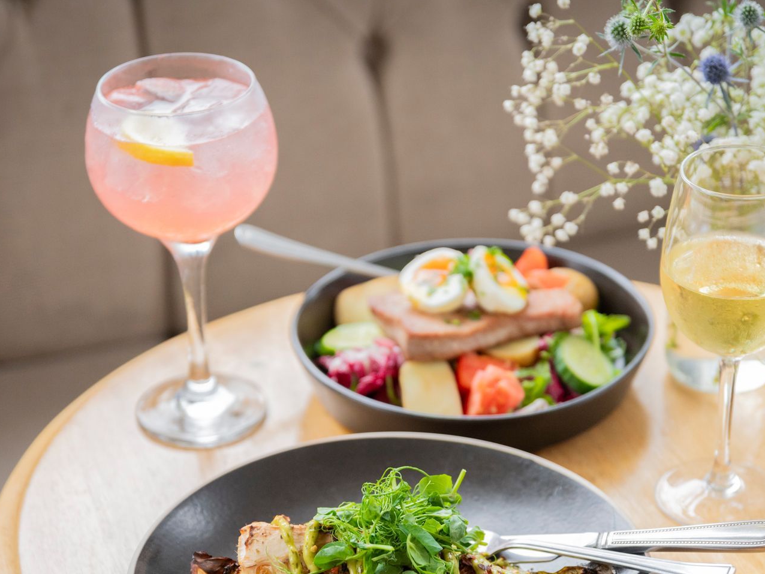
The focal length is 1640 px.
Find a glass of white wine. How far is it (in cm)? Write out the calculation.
Position in the image: (734, 301)
Edge pixels: (716, 520), (744, 146)
Span in pixels = √((744 - 716)² + (520 - 146)²) = 375 px
Actual span ≈ 20.2 cm
Depth = focal length · actual span / span in pixels = 1640 · 20.2 / 375 = 88.3 cm
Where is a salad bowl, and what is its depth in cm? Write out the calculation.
Position in the image: (475, 426)
Edge pixels: (298, 357), (644, 354)
Span in pixels = √((644 - 298)² + (357 - 354)²) = 346 px
Actual span ≈ 21.4 cm
Depth = focal length · actual span / span in pixels = 1640 · 21.4 / 346 = 101.4 cm
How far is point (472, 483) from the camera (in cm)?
94.8
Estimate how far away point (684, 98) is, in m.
0.970
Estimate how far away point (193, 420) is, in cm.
106.3
